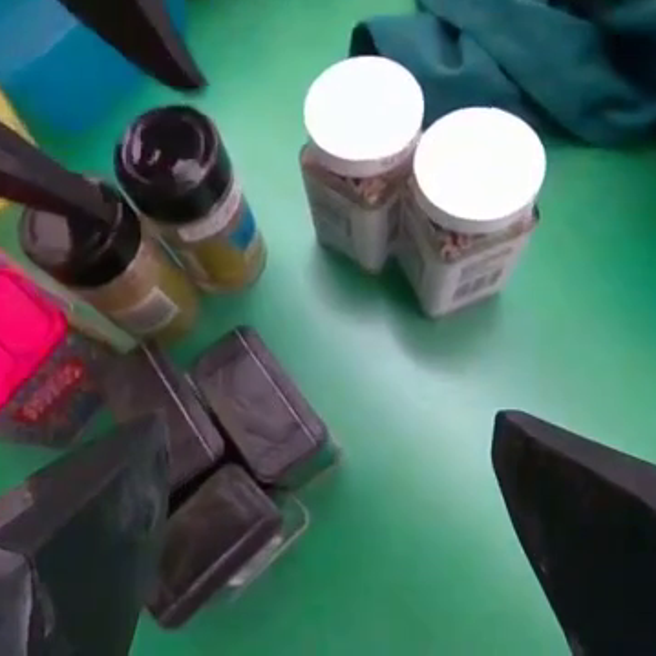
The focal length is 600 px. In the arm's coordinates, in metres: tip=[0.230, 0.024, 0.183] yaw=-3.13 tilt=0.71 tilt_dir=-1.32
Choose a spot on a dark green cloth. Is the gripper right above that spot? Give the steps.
Dark green cloth: at (587, 63)
Going straight down, the gripper lands at: (379, 493)
Offset right in the image ≈ 0.117 m
Offset up in the image ≈ 0.207 m
Image right, in the arm's axes = (cos(yaw), sin(yaw)) = (cos(-3.13), sin(-3.13)) = (-1.000, -0.012)
Image up, in the arm's axes = (-sin(yaw), cos(yaw)) = (0.012, -1.000)
Move = offset right × image right + offset up × image up = 0.117 × (-1.000, -0.012) + 0.207 × (0.012, -1.000) = (-0.115, -0.208) m
New position = tip + move = (0.230, 0.024) + (-0.115, -0.208) = (0.115, -0.184) m
Length of the move = √((-0.115)² + (-0.208)²) = 0.238 m
Lined up (within 0.02 m)? 0.238 ≥ 0.02, so no
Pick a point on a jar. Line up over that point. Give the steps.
Jar: at (468, 214)
Going straight down, the gripper lands at: (379, 493)
Offset right in the image ≈ 0.040 m
Offset up in the image ≈ 0.087 m
Image right, in the arm's axes = (cos(yaw), sin(yaw)) = (cos(-3.13), sin(-3.13)) = (-1.000, -0.012)
Image up, in the arm's axes = (-sin(yaw), cos(yaw)) = (0.012, -1.000)
Move = offset right × image right + offset up × image up = 0.040 × (-1.000, -0.012) + 0.087 × (0.012, -1.000) = (-0.039, -0.087) m
New position = tip + move = (0.230, 0.024) + (-0.039, -0.087) = (0.191, -0.063) m
Length of the move = √((-0.039)² + (-0.087)²) = 0.095 m
Lined up to begin with (within 0.02 m)? 0.095 ≥ 0.02, so no
